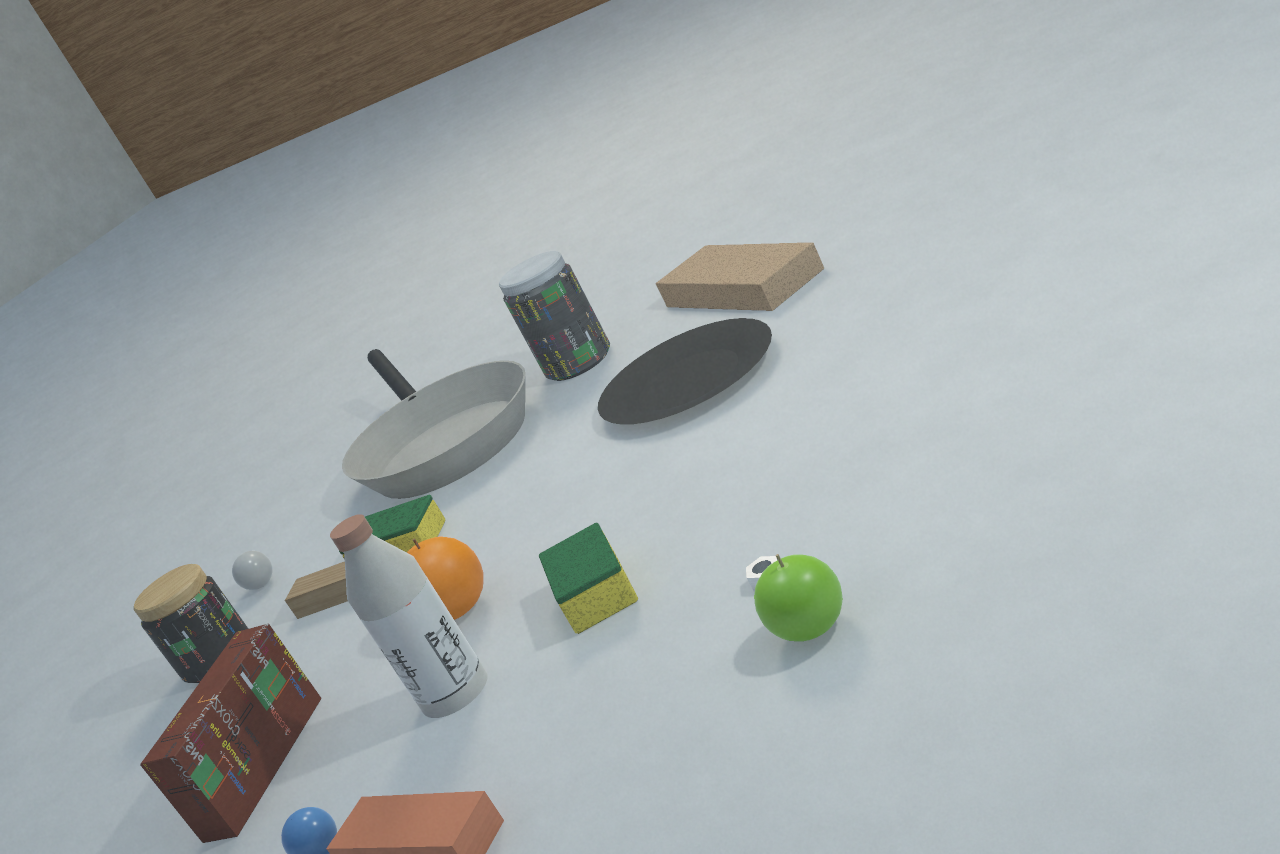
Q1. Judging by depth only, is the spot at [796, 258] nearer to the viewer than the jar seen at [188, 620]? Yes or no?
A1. No.

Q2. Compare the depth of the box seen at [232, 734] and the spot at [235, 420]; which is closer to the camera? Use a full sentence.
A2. When the box seen at [232, 734] and the spot at [235, 420] are compared by distance to the camera, the closer is the box seen at [232, 734].

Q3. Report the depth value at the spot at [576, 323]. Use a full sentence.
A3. The spot at [576, 323] lies at roughly 5.1 feet from the camera.

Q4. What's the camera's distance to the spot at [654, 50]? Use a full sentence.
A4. From the lens, the spot at [654, 50] is about 10.5 feet away.

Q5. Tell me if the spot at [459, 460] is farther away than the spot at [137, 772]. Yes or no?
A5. Yes.

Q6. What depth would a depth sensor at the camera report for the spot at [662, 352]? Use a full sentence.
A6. The camera sees the spot at [662, 352] at a depth of 4.9 feet.

